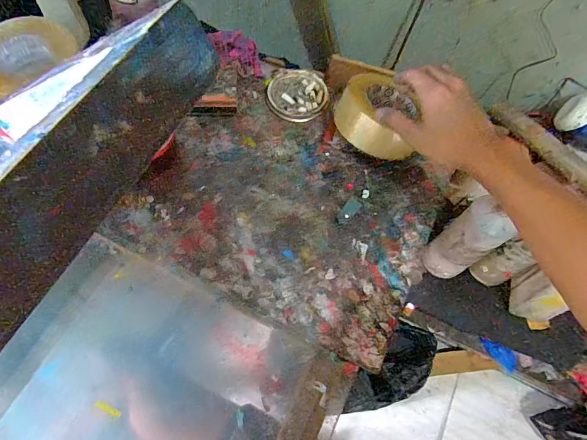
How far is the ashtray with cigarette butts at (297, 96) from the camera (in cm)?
60.4
